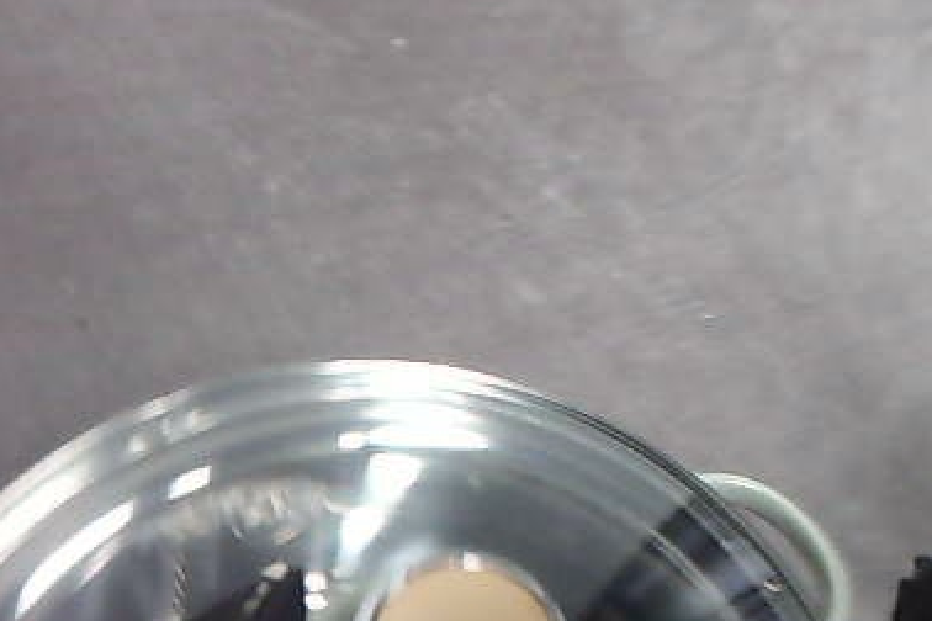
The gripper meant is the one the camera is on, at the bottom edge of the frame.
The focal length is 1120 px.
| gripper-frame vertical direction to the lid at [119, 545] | down |
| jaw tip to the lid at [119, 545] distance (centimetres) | 20.5 |
